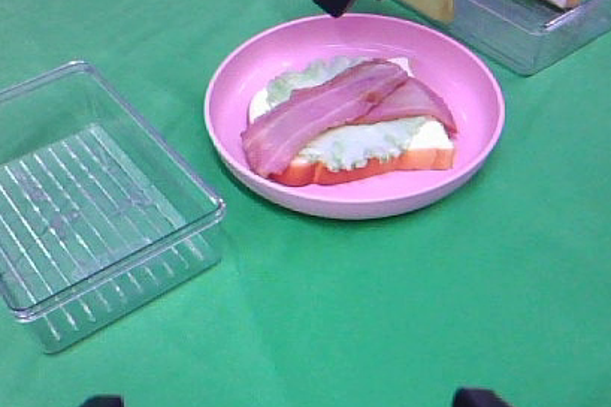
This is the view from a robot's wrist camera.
the sandwich located at <344, 118> - width (millimetres):
144
